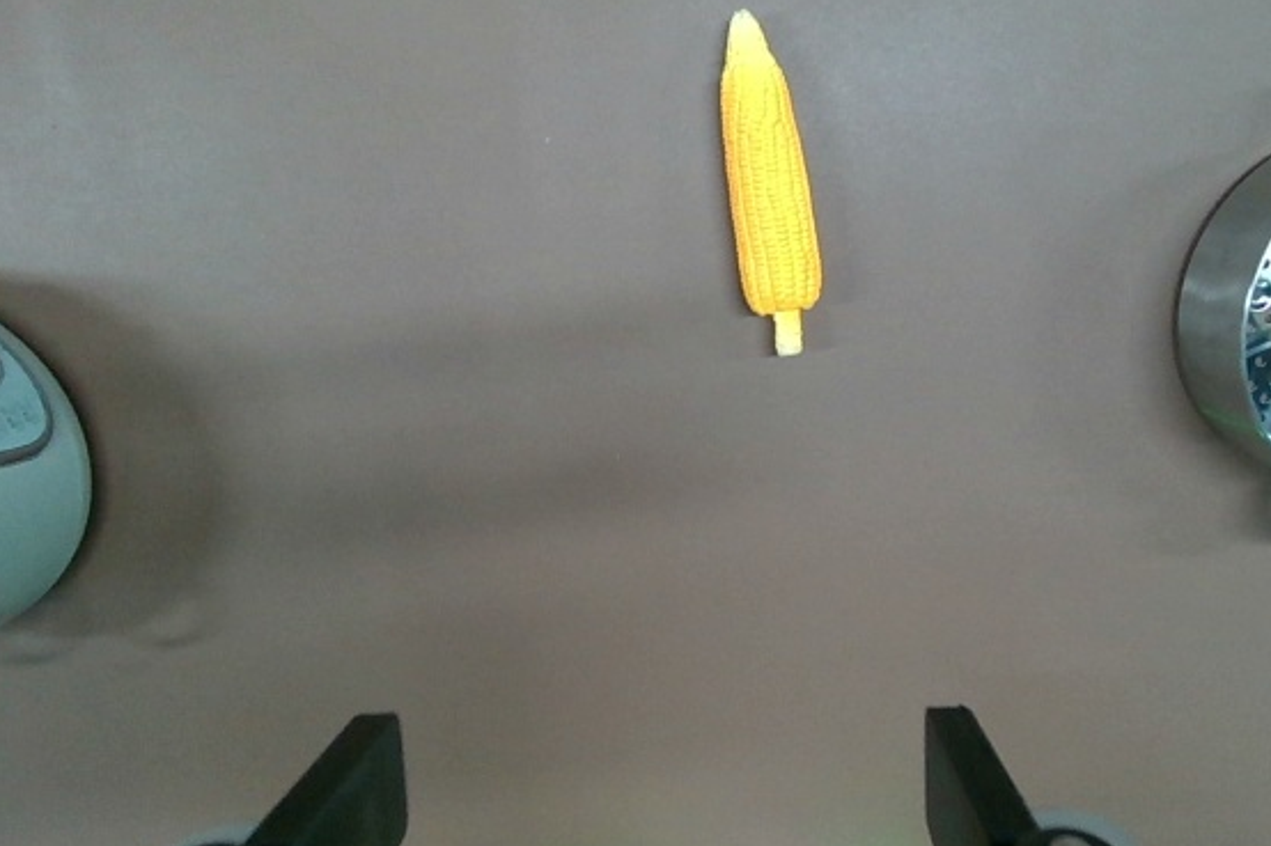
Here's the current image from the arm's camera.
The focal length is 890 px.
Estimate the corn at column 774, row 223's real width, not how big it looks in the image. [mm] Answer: 47 mm.
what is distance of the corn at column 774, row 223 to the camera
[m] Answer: 0.533 m.
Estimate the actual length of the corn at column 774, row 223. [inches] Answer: 8.2 in.
